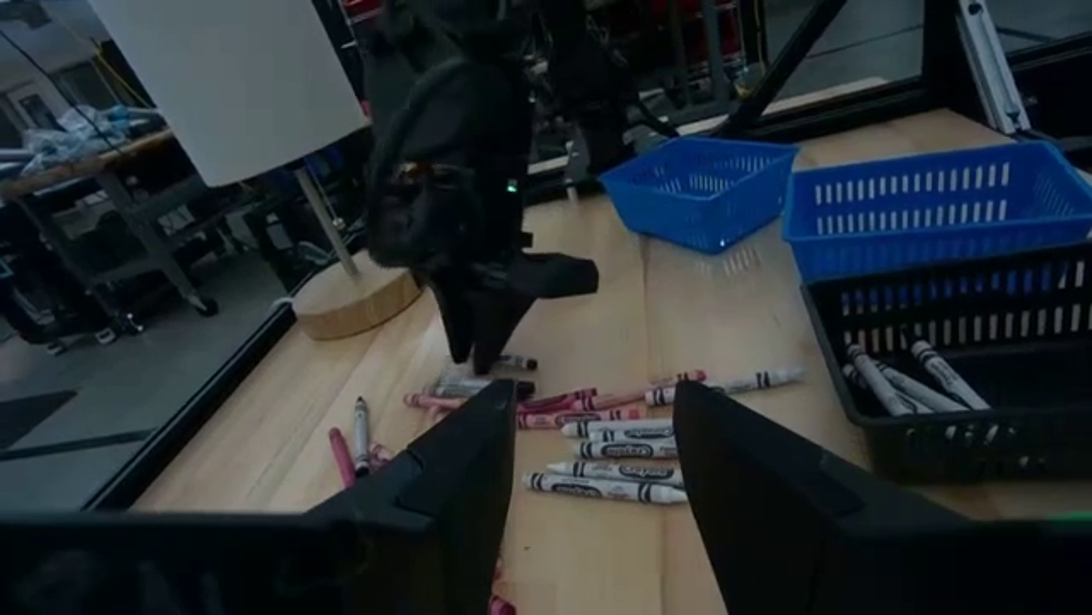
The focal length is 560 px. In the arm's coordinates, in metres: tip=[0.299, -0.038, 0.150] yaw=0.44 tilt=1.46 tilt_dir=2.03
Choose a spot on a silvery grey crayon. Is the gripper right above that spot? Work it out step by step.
Silvery grey crayon: pixel (589, 487)
Spot straight below the gripper: below the picture
Gap right in the picture ≈ -0.026 m
Gap up in the picture ≈ 0.128 m
Picture right, in the arm's axes = (cos(yaw), sin(yaw)) = (cos(0.44), sin(0.44)) = (0.905, 0.426)
Picture up, in the arm's axes = (-sin(yaw), cos(yaw)) = (-0.426, 0.905)
Move = gap right × picture right + gap up × picture up = -0.026 × (0.905, 0.426) + 0.128 × (-0.426, 0.905) = (-0.078, 0.105) m
New position = tip + move = (0.299, -0.038) + (-0.078, 0.105) = (0.221, 0.067) m
Length of the move = √((-0.078)² + 0.105²) = 0.131 m
Lined up (within 0.02 m)? 0.131 ≥ 0.02, so no
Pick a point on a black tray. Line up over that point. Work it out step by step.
Black tray: pixel (999, 308)
Spot straight below the gripper: below the picture
Gap right in the picture ≈ 0.202 m
Gap up in the picture ≈ 0.166 m
Picture right, in the arm's axes = (cos(yaw), sin(yaw)) = (cos(0.44), sin(0.44)) = (0.905, 0.426)
Picture up, in the arm's axes = (-sin(yaw), cos(yaw)) = (-0.426, 0.905)
Move = gap right × picture right + gap up × picture up = 0.202 × (0.905, 0.426) + 0.166 × (-0.426, 0.905) = (0.112, 0.236) m
New position = tip + move = (0.299, -0.038) + (0.112, 0.236) = (0.411, 0.198) m
Length of the move = √(0.112² + 0.236²) = 0.261 m
Lined up to begin with (within 0.02 m)? 0.261 ≥ 0.02, so no
